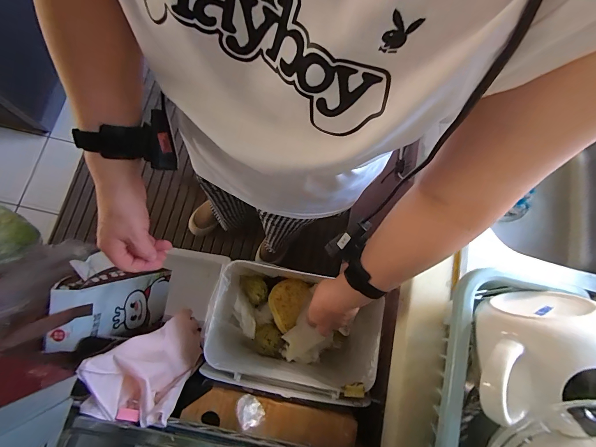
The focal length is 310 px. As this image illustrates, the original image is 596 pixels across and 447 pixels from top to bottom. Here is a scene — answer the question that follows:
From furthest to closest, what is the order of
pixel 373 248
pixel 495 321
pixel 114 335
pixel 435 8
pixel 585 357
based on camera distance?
pixel 114 335 > pixel 373 248 > pixel 495 321 > pixel 585 357 > pixel 435 8

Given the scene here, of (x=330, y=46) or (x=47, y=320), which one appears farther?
(x=47, y=320)

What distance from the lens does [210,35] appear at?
0.708ft

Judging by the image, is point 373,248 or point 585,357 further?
point 373,248

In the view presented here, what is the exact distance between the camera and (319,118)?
0.230m

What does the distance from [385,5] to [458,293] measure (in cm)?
27.6

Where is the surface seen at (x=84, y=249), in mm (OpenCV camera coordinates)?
(-517, 62, 747)

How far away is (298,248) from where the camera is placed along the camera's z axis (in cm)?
127.4

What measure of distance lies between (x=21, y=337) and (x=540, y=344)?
68.0cm

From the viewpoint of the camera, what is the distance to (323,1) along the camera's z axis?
0.170m

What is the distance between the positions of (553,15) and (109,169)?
37.7cm

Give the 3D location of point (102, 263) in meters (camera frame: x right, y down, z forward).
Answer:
(-0.401, 0.083, 0.635)

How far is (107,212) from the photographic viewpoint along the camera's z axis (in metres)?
0.358

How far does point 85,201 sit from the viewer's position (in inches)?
46.82

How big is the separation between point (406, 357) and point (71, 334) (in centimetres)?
57.3

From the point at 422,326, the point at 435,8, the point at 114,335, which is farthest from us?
the point at 114,335

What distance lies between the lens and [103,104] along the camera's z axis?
320 millimetres

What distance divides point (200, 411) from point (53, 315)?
0.308 m

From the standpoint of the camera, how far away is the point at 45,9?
0.267 m

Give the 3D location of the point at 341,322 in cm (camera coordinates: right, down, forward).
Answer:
(6.9, 15.6, 49.4)

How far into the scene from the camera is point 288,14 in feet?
0.620

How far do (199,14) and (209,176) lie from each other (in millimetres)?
335

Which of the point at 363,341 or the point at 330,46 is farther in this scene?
the point at 363,341
